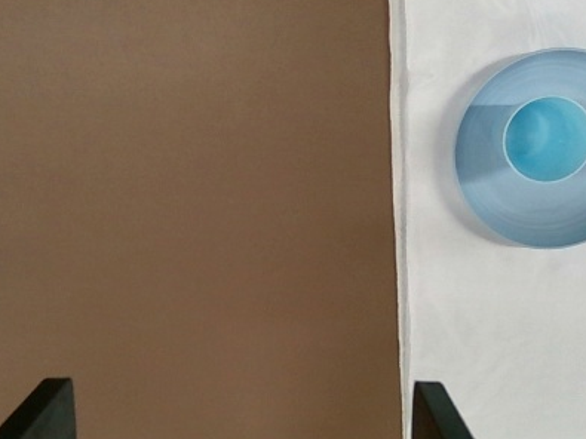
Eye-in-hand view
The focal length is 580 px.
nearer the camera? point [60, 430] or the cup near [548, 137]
point [60, 430]
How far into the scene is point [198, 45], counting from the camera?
about 57.4 centimetres
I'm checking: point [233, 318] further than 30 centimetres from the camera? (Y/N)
Y
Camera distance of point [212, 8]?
about 56.5 centimetres
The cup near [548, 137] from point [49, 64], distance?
about 51.3 centimetres
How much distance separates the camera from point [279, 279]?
about 62.8 centimetres
